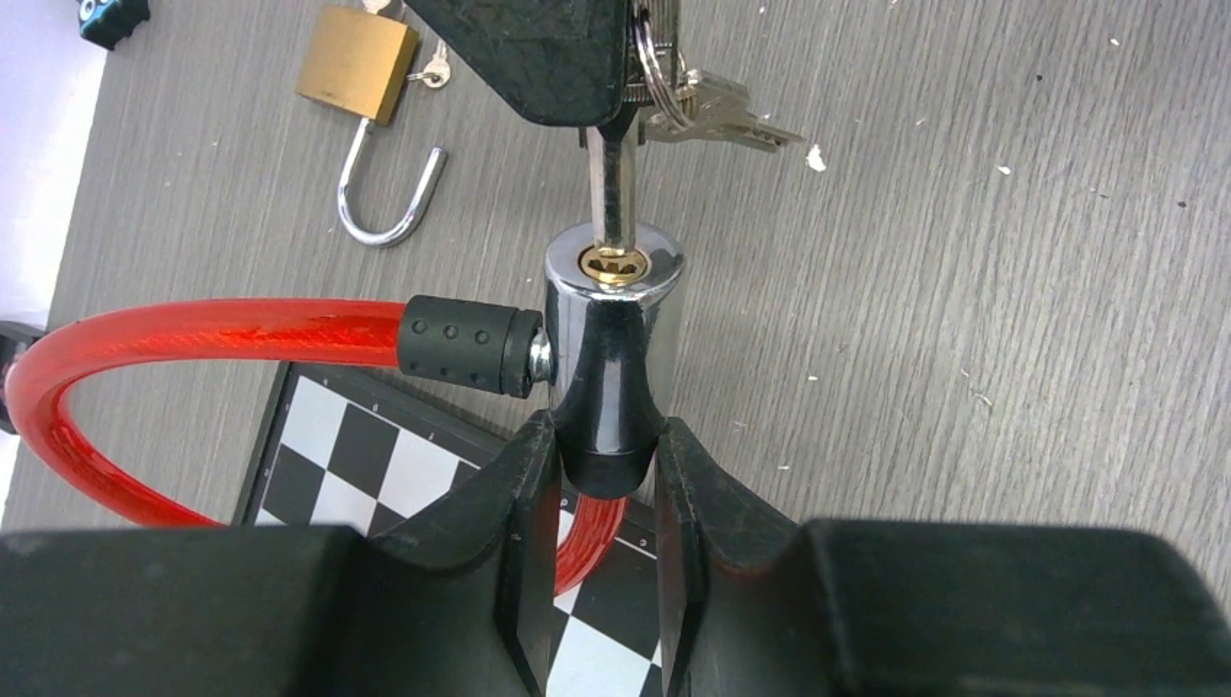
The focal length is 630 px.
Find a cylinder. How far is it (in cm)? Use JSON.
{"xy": [613, 323], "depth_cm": 10.1}
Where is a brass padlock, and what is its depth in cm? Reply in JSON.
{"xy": [360, 54], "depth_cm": 32.1}
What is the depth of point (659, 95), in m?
0.082
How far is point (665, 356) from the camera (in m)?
0.112
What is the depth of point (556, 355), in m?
0.112
